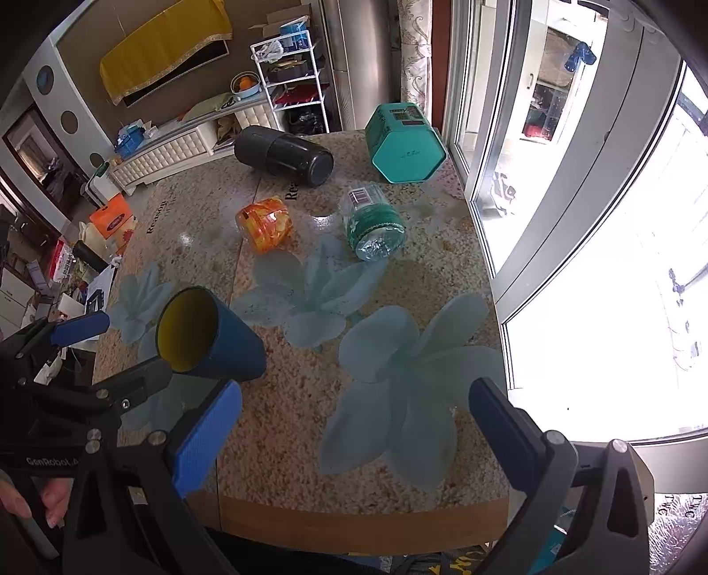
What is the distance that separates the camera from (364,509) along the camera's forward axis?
0.218 metres

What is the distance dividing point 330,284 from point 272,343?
97mm

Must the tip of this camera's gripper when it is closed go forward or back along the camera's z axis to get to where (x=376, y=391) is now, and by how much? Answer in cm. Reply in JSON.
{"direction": "forward", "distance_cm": 13.9}

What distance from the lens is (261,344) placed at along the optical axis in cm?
29.0

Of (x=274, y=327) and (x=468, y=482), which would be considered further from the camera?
(x=274, y=327)

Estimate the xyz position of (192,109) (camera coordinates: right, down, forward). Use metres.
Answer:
(-1.209, -1.410, 1.350)

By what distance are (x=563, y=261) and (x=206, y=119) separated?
2118mm

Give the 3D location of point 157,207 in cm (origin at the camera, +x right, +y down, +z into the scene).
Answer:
(-43.7, -20.6, 45.1)

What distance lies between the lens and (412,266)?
1.056 feet

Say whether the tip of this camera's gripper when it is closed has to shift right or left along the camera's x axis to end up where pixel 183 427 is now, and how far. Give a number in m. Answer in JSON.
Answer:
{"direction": "left", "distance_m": 0.059}

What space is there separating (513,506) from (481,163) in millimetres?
1169

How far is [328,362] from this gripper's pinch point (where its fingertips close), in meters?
0.163

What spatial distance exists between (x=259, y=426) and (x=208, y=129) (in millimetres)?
2151

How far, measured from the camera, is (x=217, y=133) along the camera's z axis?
1623 mm

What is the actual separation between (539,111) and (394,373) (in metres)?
1.861

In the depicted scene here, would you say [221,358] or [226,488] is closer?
[221,358]

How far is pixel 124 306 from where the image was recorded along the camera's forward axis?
355 mm

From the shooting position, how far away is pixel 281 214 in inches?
12.37

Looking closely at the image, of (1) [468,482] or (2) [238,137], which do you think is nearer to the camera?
(1) [468,482]

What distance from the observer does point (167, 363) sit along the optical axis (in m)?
0.118

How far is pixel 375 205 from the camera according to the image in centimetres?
28.5

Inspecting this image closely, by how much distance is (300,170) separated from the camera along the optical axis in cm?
34.8

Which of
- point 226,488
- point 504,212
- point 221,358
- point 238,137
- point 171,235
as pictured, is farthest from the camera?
point 504,212

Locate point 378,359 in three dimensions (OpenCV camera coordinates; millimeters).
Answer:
(22, 62, 282)

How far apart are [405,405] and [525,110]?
1.697 m

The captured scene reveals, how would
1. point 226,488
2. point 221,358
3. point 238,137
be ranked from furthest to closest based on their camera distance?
point 238,137
point 226,488
point 221,358

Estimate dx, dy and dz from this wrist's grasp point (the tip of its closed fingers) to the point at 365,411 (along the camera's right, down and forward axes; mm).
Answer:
(8, 76, 132)
